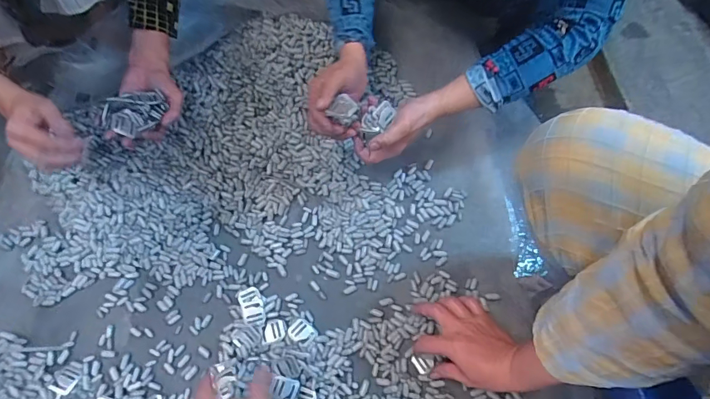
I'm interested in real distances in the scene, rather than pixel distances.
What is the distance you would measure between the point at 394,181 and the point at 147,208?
0.381 meters

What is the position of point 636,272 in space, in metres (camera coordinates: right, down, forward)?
(0.208, 0.054, 0.308)

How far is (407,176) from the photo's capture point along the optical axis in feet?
2.165

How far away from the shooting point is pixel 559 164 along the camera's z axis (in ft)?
1.135

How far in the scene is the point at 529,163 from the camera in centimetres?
36.5

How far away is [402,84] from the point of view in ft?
2.420

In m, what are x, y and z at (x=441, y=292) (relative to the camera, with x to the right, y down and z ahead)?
(0.122, 0.131, 0.586)

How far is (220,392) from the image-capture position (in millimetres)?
529

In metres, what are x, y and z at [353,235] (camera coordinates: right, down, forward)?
(-0.003, 0.055, 0.627)

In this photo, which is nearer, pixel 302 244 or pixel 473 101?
pixel 473 101

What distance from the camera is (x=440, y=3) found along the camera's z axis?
0.819 m

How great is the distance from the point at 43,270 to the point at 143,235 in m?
0.151

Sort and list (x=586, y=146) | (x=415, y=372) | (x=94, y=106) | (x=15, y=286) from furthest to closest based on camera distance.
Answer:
(x=94, y=106) > (x=15, y=286) > (x=415, y=372) > (x=586, y=146)

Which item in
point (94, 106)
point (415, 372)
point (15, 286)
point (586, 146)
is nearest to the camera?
point (586, 146)

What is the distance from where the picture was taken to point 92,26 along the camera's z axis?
673mm

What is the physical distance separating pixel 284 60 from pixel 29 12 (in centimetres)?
39.1

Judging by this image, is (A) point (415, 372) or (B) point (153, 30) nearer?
(A) point (415, 372)

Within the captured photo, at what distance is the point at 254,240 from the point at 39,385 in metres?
0.328

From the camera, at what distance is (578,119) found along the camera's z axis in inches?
13.83

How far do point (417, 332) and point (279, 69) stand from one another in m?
0.485

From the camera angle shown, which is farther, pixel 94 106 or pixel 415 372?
pixel 94 106

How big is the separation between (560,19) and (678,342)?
0.393 meters

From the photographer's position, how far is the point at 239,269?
24.58 inches
